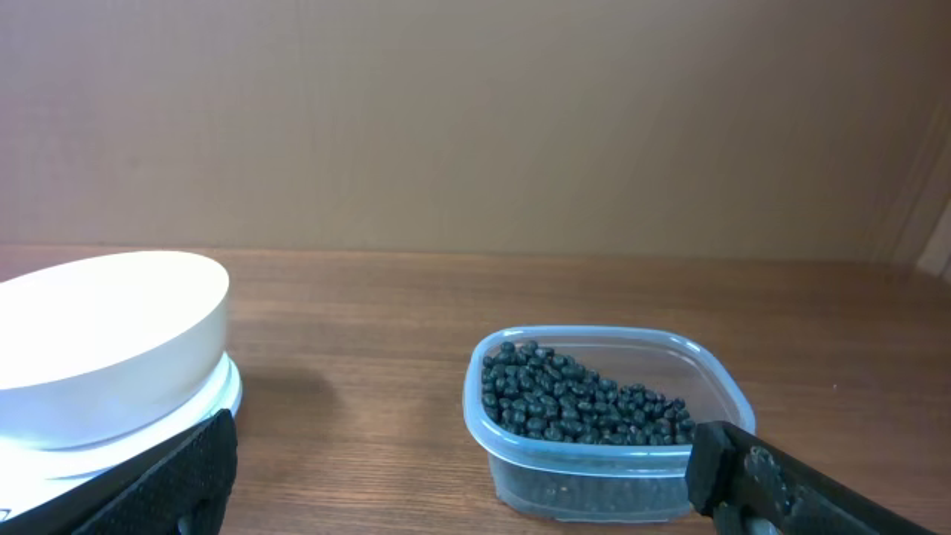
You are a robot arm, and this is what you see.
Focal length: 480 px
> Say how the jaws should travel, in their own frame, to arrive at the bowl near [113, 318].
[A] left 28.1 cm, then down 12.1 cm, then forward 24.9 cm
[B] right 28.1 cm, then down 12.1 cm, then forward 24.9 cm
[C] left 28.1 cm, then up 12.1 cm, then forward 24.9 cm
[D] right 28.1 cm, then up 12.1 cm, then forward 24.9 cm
A
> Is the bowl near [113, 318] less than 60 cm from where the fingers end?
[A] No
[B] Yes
B
